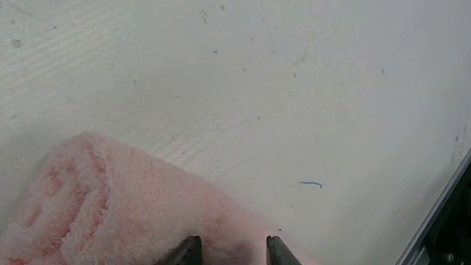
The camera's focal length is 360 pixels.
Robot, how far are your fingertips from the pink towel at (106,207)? 0.051 m
